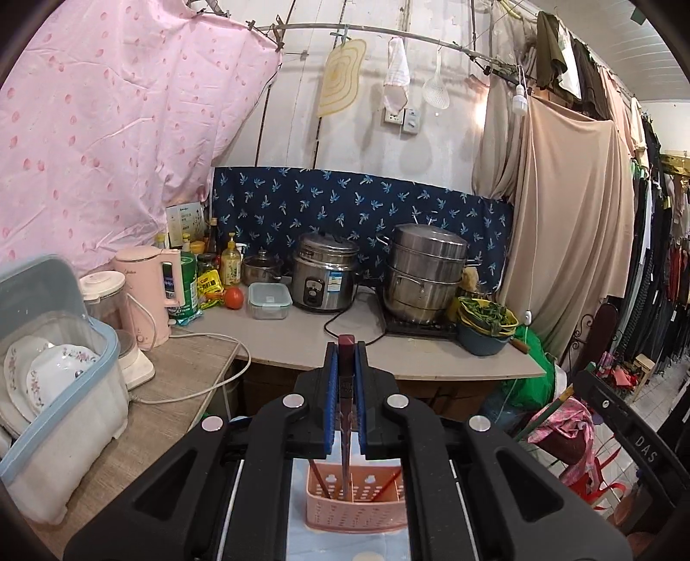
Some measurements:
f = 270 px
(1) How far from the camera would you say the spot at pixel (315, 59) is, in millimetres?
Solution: 971
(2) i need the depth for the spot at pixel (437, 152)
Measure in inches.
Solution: 45.5
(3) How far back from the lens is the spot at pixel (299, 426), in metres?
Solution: 0.073
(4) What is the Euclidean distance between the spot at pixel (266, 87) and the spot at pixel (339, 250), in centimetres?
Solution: 92.3
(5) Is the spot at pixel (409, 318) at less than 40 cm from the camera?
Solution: No.
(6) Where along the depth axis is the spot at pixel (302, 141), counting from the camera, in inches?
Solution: 44.2
